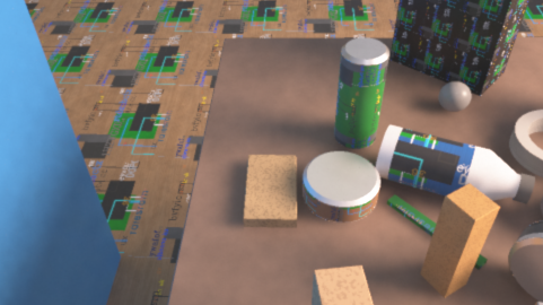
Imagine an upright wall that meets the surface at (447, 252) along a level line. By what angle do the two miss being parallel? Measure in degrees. 0°
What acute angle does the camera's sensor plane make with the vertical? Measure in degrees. 44°
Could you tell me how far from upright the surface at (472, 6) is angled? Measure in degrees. 0°
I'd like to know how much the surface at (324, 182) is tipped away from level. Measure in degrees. 0°
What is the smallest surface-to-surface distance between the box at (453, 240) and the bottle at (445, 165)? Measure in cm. 7.3cm
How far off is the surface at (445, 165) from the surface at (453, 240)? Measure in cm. 12.3cm
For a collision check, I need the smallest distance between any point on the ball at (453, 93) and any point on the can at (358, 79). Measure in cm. 10.0cm
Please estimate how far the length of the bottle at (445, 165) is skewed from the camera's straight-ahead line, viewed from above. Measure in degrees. 65°
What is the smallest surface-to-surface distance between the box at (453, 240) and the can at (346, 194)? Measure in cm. 8.4cm
